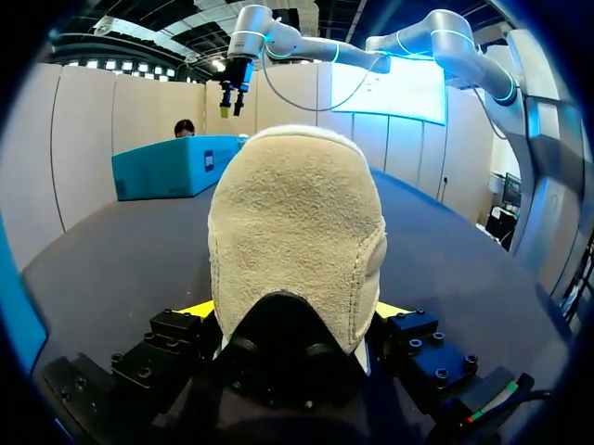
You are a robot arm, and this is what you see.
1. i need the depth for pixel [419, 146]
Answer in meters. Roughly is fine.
1.7
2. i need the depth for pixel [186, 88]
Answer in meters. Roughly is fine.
1.9
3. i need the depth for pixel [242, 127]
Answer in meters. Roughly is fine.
2.3
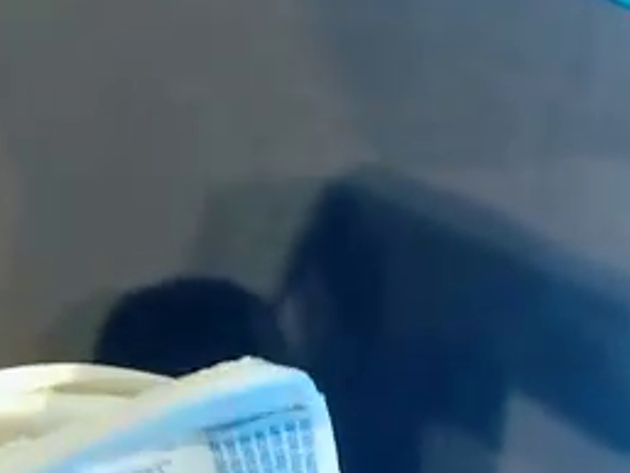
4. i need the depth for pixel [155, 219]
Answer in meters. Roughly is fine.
0.2
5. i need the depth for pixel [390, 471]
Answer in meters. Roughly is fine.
0.2
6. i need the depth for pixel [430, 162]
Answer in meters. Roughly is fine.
0.2
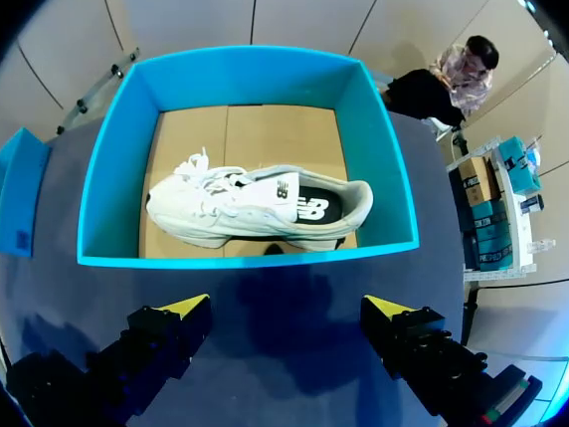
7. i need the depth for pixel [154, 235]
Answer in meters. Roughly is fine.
0.3
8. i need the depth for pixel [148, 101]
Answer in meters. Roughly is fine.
0.3
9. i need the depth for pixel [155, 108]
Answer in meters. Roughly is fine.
0.3
